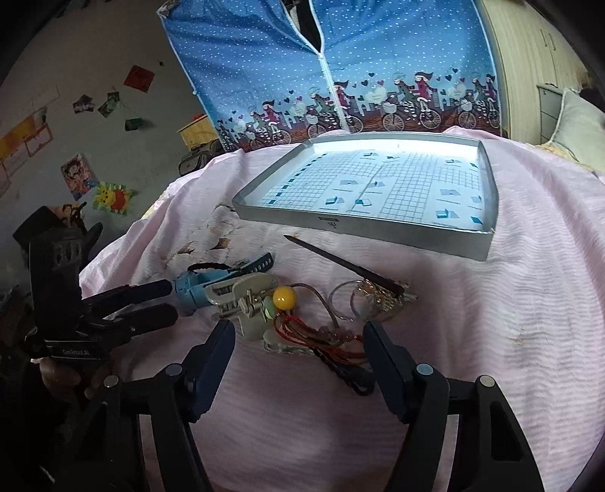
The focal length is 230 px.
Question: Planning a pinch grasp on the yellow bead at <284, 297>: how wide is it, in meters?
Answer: 0.017 m

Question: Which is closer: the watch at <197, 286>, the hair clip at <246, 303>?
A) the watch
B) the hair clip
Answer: B

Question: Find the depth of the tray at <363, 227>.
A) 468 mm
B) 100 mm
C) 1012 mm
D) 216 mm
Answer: D

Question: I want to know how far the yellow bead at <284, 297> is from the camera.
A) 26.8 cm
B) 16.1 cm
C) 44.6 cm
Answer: B

